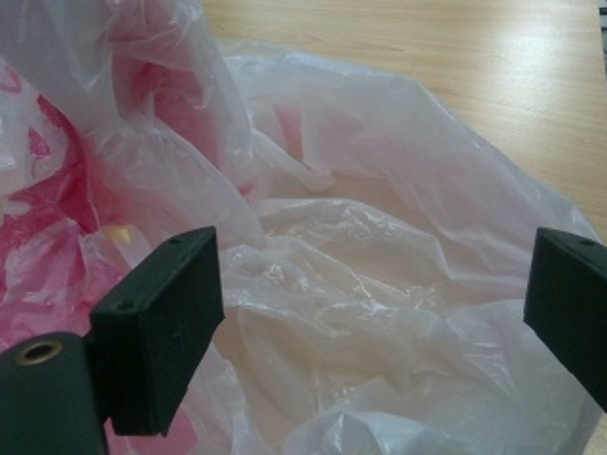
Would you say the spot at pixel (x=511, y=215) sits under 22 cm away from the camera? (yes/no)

yes

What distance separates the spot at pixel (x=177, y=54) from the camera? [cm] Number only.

12.8

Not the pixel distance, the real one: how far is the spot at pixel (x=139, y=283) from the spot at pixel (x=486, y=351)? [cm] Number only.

10.3

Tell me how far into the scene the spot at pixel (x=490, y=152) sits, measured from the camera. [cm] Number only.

15.4

